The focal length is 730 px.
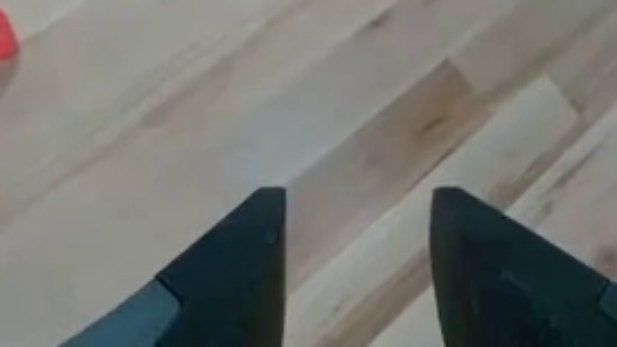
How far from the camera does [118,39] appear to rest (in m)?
0.36

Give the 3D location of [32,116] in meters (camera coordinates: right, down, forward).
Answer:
(-0.132, -0.028, 0.345)

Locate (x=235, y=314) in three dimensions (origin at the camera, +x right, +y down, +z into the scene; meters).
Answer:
(-0.007, 0.013, 0.068)

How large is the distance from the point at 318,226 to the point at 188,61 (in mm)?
108

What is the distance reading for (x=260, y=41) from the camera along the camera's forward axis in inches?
15.26

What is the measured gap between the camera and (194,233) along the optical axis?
0.36 m

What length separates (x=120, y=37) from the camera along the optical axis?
365 mm

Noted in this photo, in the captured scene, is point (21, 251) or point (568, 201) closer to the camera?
point (21, 251)

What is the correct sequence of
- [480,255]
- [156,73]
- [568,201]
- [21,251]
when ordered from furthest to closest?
[568,201] → [156,73] → [21,251] → [480,255]

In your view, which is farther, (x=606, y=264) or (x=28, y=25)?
(x=606, y=264)

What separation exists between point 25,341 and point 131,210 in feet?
0.24

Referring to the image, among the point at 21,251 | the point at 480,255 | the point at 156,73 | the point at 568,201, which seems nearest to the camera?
the point at 480,255

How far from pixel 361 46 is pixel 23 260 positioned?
207mm

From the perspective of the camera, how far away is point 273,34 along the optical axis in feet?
1.28

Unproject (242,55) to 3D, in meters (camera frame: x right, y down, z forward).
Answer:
(-0.035, -0.063, 0.383)

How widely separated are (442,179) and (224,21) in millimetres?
148

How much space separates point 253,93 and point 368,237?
0.10 m

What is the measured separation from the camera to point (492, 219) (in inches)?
3.74

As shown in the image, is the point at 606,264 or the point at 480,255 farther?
the point at 606,264

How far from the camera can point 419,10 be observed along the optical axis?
0.42 metres

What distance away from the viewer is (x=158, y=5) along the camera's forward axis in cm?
37.4

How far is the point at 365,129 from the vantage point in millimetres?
399

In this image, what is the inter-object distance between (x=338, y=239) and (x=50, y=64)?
169 mm
